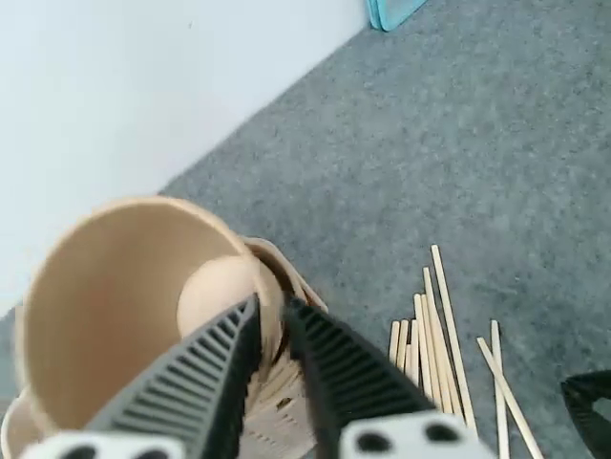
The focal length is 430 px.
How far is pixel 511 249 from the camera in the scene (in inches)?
12.24

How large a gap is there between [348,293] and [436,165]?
121mm

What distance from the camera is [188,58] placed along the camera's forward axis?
1.288ft

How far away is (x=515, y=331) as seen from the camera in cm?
29.3

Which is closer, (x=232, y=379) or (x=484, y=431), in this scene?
(x=232, y=379)

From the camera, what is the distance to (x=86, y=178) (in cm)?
39.5

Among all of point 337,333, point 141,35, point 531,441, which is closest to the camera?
point 337,333

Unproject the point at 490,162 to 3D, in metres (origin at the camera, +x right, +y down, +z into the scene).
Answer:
(0.147, -0.051, 0.334)

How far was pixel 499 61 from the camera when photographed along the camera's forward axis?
0.361 m

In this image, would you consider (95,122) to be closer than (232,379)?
No

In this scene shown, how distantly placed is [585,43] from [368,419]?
0.408m

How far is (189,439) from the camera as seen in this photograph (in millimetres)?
76

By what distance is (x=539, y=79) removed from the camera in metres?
0.353

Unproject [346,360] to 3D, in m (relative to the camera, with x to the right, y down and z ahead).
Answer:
(0.011, 0.030, 0.097)

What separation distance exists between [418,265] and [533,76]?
18.8 cm

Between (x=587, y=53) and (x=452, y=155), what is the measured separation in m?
0.149

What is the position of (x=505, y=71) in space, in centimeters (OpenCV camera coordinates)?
(17.1, -12.9, 35.8)

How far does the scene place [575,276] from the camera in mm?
301

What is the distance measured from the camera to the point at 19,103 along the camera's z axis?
35.9 cm

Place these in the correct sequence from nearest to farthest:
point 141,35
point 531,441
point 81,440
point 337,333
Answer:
1. point 81,440
2. point 337,333
3. point 531,441
4. point 141,35

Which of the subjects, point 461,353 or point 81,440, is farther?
point 461,353

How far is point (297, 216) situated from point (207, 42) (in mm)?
190

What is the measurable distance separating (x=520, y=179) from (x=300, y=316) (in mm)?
276
